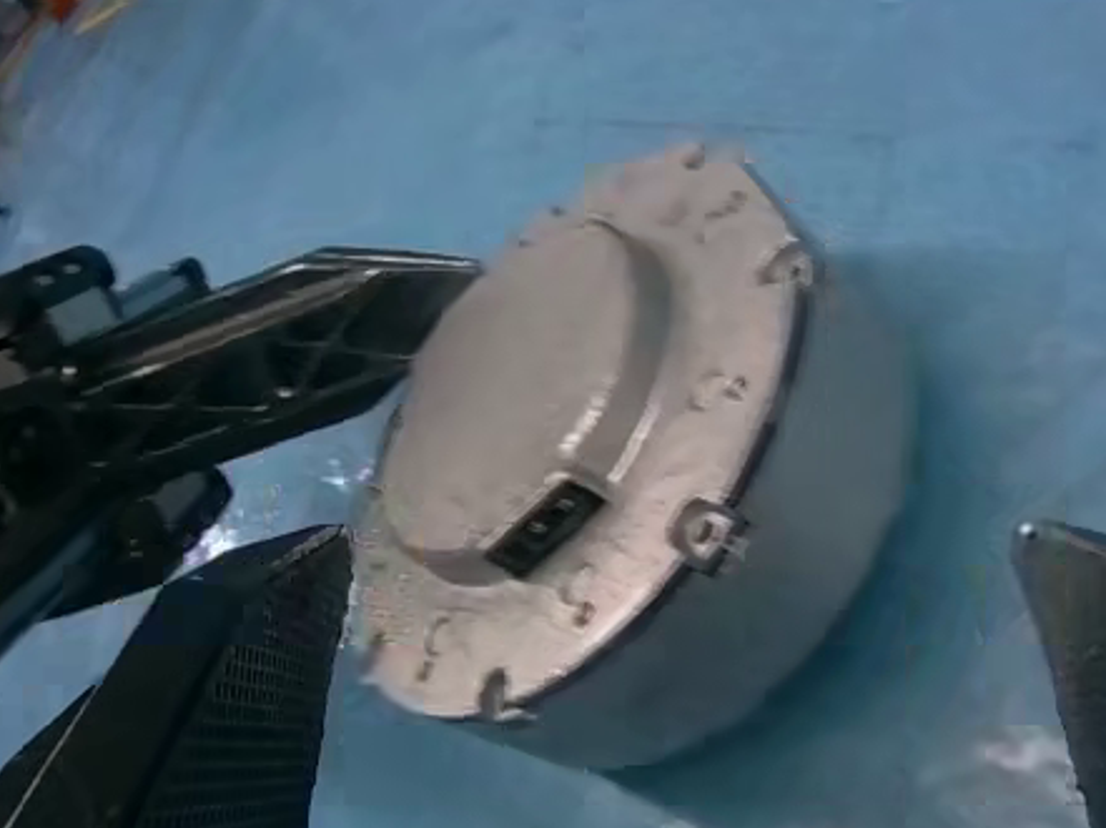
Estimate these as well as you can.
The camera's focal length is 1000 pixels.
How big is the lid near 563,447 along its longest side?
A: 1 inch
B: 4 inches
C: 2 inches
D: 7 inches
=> B
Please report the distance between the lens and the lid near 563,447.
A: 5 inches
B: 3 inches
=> A
